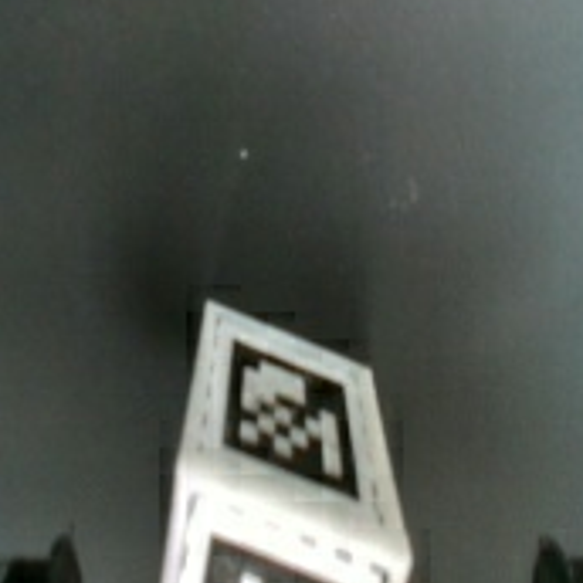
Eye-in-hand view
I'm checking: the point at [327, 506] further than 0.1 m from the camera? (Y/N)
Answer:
N
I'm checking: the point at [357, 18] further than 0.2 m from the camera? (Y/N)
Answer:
N
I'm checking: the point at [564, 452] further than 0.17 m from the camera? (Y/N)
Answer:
N
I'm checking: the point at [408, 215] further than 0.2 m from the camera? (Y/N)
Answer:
N
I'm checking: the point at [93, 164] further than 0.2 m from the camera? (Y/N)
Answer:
N
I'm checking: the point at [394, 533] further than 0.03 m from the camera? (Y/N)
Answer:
Y
